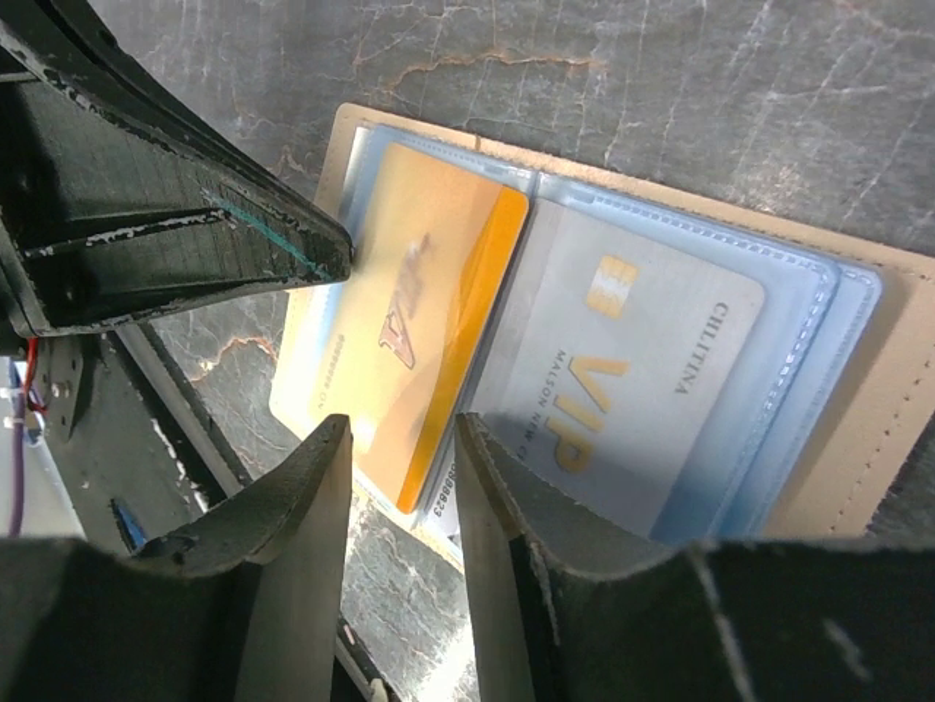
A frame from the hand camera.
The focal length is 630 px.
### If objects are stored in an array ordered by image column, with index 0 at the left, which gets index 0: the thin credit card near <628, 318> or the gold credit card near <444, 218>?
The gold credit card

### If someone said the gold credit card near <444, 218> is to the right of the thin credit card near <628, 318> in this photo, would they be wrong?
Yes

